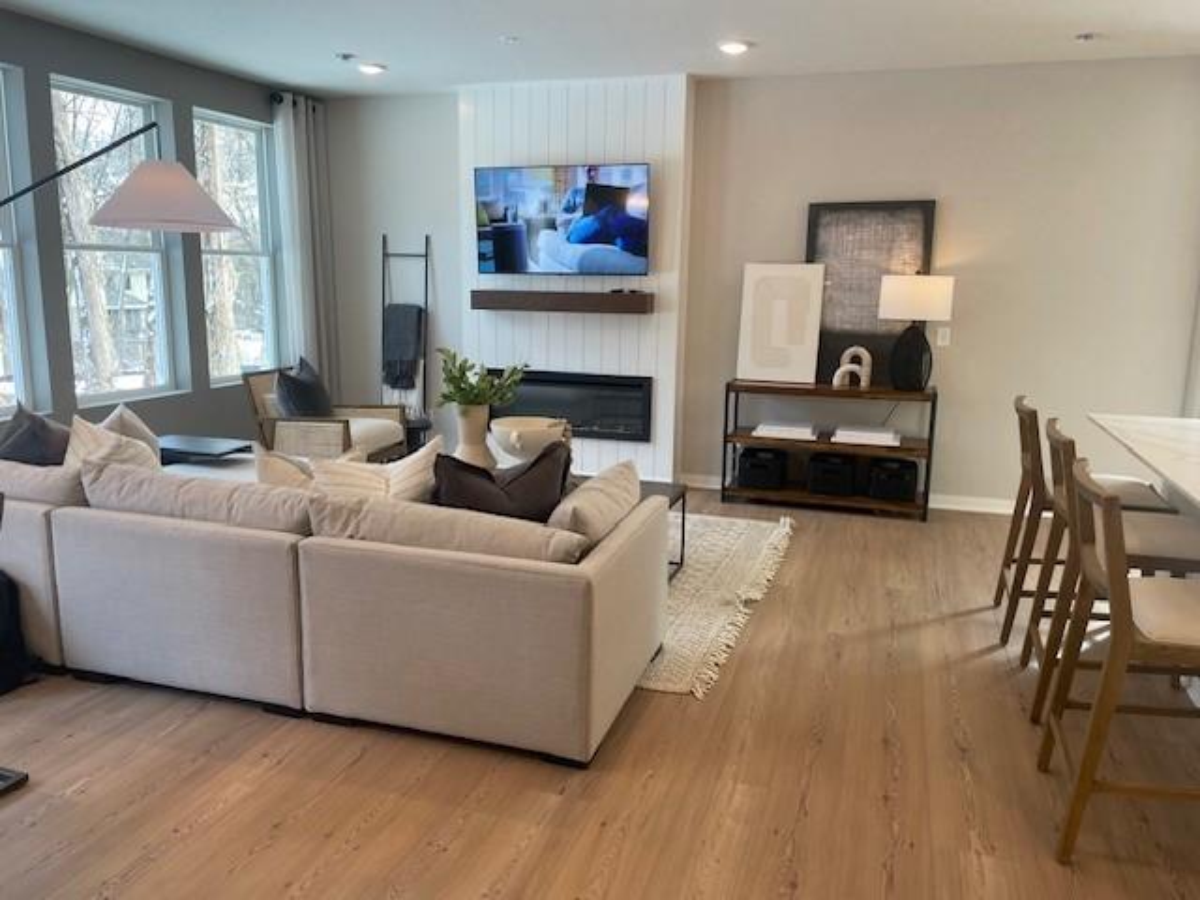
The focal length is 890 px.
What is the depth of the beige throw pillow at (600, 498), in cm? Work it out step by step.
Endpoints: (567, 530), (633, 464)
Actual size ≈ 29.4 cm
Size in pixels = √((633 − 567)² + (530 − 464)²) = 93 px
Depth = focal length × actual size ÷ size in pixels = 890 × 29.4 ÷ 93 = 281.4 cm
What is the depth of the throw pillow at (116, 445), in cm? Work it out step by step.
Endpoints: (67, 447), (159, 462)
Actual size ≈ 32.8 cm
Size in pixels = √((159 − 67)² + (462 − 447)²) = 93 px
Depth = focal length × actual size ÷ size in pixels = 890 × 32.8 ÷ 93 = 313.9 cm
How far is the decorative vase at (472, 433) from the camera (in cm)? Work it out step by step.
Endpoints: (474, 404), (475, 466)
Actual size ≈ 26.1 cm
Size in pixels = √((475 − 474)² + (466 − 404)²) = 62 px
Depth = focal length × actual size ÷ size in pixels = 890 × 26.1 ÷ 62 = 374.7 cm
